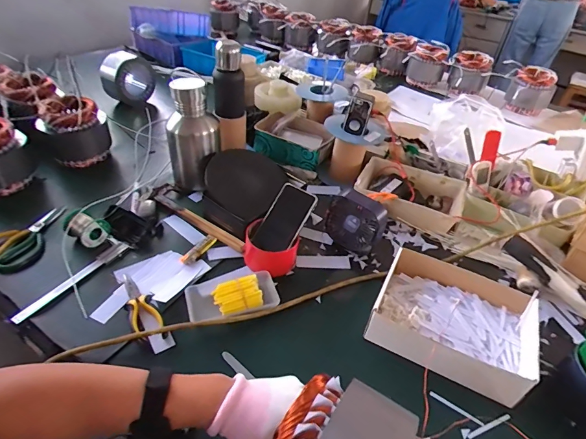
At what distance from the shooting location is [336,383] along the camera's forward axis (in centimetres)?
40.5

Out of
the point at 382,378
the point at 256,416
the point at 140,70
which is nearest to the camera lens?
the point at 256,416

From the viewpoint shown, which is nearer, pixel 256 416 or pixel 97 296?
pixel 256 416

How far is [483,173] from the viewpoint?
88.9 centimetres

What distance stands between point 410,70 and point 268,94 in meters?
0.772

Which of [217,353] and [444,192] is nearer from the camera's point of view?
[217,353]

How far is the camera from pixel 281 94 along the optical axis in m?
1.208

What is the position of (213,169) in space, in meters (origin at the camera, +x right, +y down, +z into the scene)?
(-0.181, -0.113, 0.852)

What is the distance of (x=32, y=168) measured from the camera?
0.913 metres

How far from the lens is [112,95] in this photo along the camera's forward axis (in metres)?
1.348

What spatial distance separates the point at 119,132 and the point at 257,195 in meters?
0.499

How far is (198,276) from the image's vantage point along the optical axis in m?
0.718

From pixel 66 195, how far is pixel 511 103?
1.597 metres

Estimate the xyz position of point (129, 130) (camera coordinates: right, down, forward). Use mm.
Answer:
(-480, -261, 1098)

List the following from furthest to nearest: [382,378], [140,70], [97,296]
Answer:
[140,70], [97,296], [382,378]

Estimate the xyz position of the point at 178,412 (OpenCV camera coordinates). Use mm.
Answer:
(-116, 195, 378)

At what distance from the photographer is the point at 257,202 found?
2.929 ft

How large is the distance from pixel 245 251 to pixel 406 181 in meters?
0.460

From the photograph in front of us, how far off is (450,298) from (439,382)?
0.153 metres

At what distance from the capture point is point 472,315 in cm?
65.0

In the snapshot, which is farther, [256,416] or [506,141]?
[506,141]

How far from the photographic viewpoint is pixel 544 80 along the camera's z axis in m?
1.429

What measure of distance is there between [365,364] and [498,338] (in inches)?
8.93
